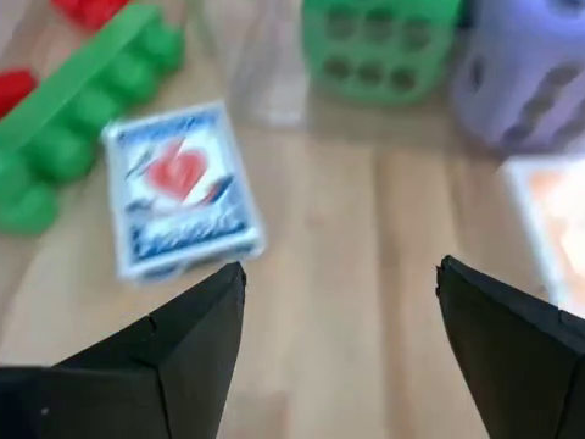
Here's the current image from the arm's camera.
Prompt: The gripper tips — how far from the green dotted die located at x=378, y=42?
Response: 15 centimeters.

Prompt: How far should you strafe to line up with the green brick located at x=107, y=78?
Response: 13 centimeters to the left.

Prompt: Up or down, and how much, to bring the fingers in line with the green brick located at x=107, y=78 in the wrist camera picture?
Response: 5 centimeters up.

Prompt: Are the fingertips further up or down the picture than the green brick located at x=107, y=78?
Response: Down.

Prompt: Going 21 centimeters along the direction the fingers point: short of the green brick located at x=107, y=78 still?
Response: No.

